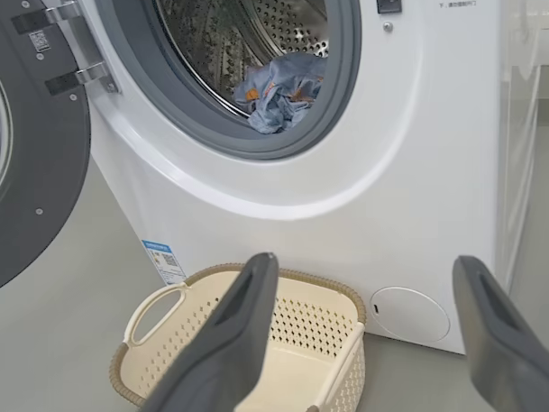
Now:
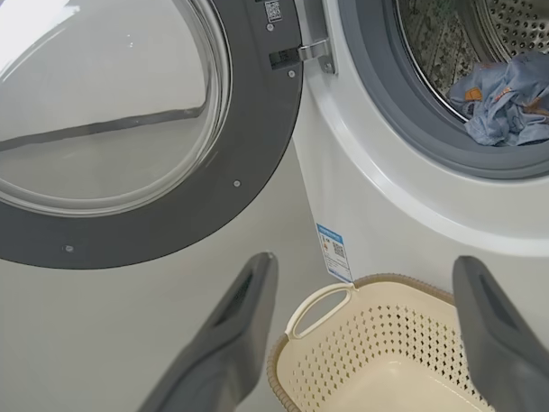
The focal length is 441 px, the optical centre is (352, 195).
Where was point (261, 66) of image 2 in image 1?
[39, 93]
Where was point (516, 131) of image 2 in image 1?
[289, 118]
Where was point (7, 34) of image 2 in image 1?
out of view
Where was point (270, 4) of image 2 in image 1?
[35, 35]
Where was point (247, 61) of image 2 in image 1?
[23, 92]
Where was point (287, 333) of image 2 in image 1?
[125, 342]
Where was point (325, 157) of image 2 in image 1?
[132, 173]
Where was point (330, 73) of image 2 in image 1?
[114, 92]
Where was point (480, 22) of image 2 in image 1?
[257, 34]
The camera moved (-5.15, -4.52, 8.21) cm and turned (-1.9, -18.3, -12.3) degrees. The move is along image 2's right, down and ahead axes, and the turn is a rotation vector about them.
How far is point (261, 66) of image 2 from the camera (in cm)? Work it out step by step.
Match in image 1: (39, 93)
Lens distortion: too large to triangulate
Depth by eye: about 48.8 cm
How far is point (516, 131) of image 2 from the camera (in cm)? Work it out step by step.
Match in image 1: (289, 118)
Lens distortion: small
With the camera's turn undone = (289, 118) rotated by (1.9, 18.3, 12.3) degrees = (450, 105)
Shift in x = 450 - 516 = -66 px
Pixels from centre = 450 - 352 = 98 px
Depth = (focal length * move right - pixels from centre * move ahead) / shift = (441 * (-5.15) - 98 * 8.21) / (-66) = (-2271.15 - 804.58) / (-66) = -3075.73 / (-66) = 46.6 cm
